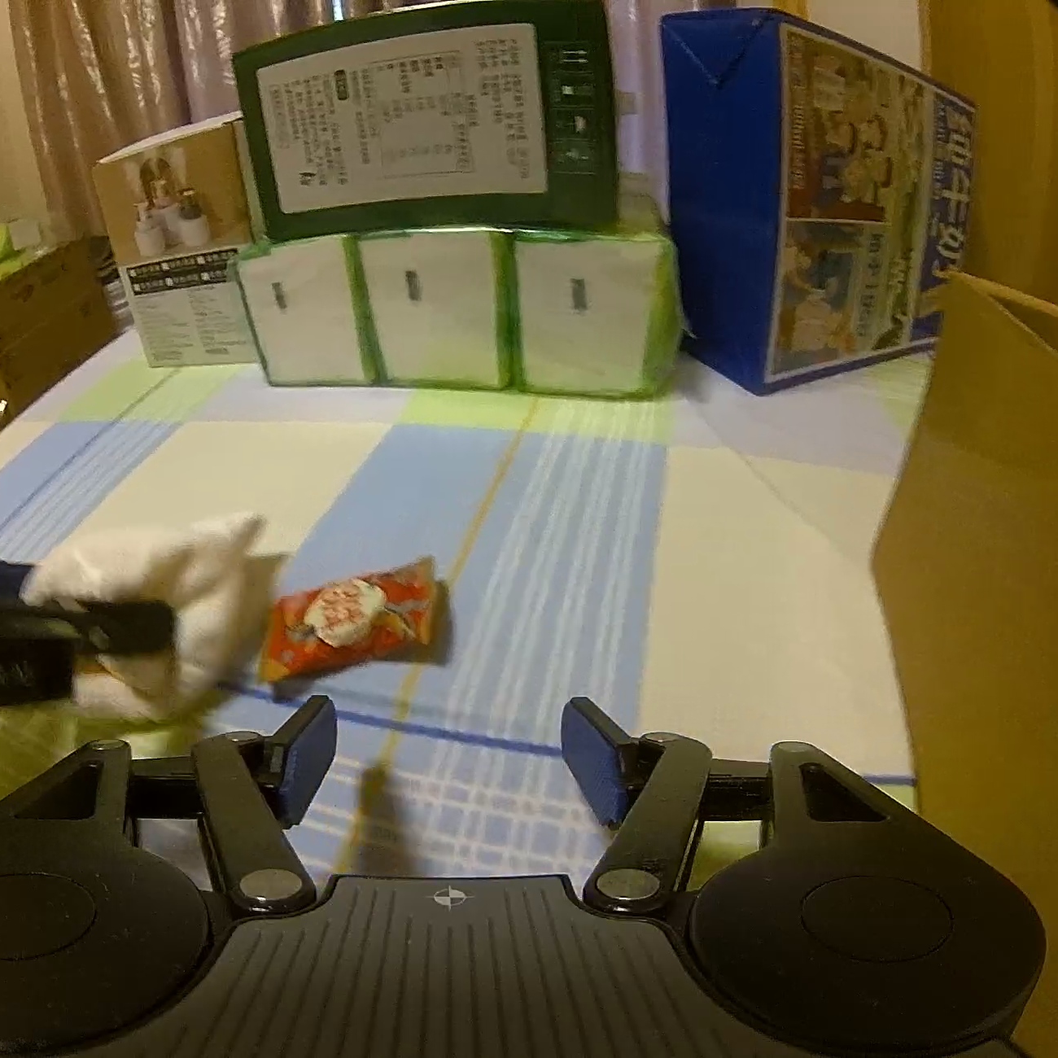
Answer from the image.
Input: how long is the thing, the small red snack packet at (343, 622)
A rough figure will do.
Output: 63 mm
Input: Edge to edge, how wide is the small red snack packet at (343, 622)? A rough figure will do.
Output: 30 mm
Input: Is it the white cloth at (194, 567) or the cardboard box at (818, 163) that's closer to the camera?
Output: The white cloth
